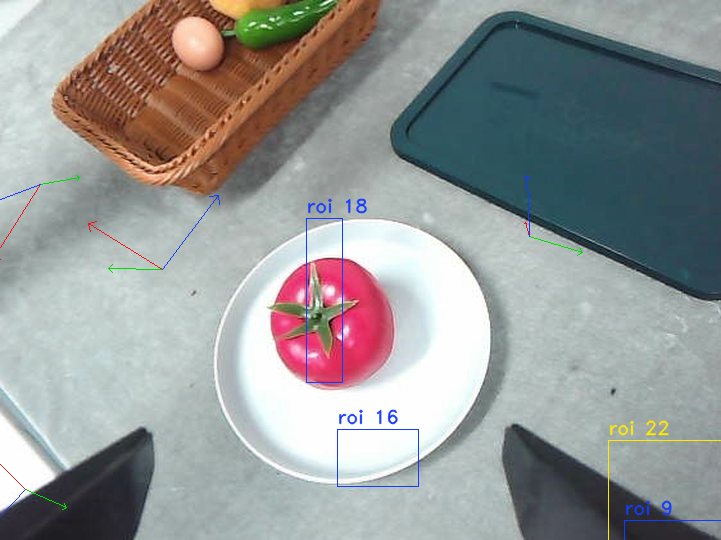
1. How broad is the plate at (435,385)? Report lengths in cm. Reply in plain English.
To fit around the plate at (435,385), the fingers should spread 18.4 cm.
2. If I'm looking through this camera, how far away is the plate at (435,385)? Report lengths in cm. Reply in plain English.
Along the camera's viewing axis, the plate at (435,385) is 36.4 cm out.
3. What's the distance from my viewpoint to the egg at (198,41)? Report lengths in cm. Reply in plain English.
As far as I can tell, the egg at (198,41) is 52.0 cm from the camera.
